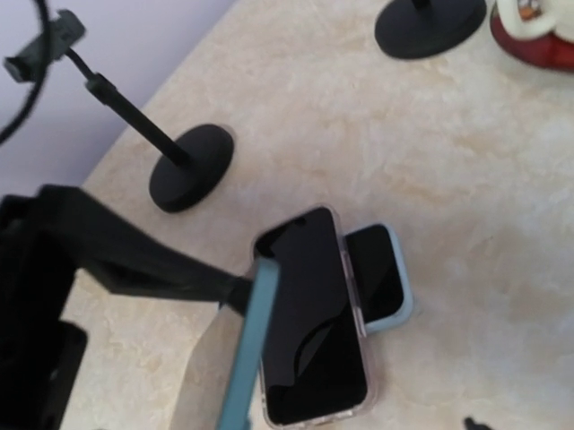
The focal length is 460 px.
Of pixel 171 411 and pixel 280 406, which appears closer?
pixel 280 406

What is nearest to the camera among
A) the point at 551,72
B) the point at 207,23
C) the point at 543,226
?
the point at 543,226

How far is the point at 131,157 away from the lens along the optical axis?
61.7 centimetres

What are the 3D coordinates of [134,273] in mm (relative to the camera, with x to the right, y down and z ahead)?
(-67, 26, 199)

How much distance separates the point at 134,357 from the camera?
0.397m

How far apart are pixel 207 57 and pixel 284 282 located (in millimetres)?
454

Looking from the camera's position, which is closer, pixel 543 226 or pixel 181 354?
pixel 543 226

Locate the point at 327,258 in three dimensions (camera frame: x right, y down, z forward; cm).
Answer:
(3.0, 2.9, 30.3)

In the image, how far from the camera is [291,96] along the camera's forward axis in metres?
0.476

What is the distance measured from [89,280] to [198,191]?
180 mm

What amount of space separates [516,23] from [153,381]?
15.83 inches

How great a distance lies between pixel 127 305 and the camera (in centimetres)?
44.3

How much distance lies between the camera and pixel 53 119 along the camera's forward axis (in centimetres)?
64.9

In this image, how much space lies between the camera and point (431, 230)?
300 millimetres

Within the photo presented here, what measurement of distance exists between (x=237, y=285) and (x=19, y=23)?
0.614 metres

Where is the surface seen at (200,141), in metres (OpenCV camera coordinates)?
(-0.090, -0.081, 0.494)

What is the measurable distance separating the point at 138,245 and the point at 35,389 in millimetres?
79

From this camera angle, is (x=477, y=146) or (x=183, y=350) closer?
(x=477, y=146)

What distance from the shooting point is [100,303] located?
18.59 inches

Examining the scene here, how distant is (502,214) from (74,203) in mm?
247

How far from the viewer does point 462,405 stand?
231 millimetres

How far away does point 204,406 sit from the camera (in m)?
0.151

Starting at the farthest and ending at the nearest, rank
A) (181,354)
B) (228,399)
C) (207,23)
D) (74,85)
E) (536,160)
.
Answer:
(207,23) > (74,85) > (181,354) > (536,160) > (228,399)
